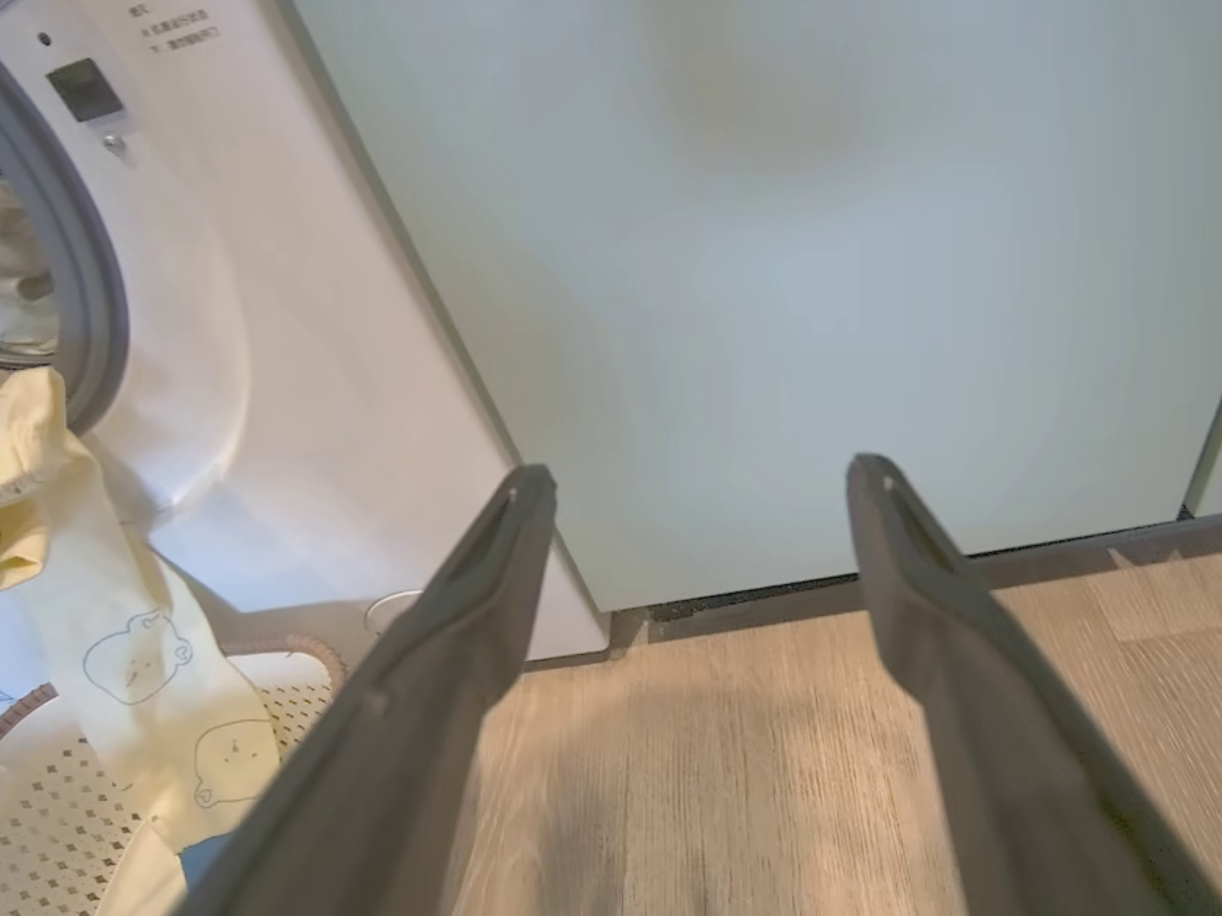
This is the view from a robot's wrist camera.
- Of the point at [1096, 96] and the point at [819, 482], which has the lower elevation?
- the point at [819, 482]
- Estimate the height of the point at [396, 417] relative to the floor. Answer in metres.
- roughly 0.300 m
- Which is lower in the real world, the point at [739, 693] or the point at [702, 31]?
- the point at [739, 693]
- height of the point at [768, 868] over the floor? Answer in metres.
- roughly 0.000 m
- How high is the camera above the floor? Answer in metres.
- roughly 0.526 m
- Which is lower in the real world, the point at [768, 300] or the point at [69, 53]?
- the point at [768, 300]
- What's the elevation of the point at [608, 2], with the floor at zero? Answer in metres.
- roughly 0.476 m
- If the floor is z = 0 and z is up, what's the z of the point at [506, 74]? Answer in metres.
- roughly 0.459 m
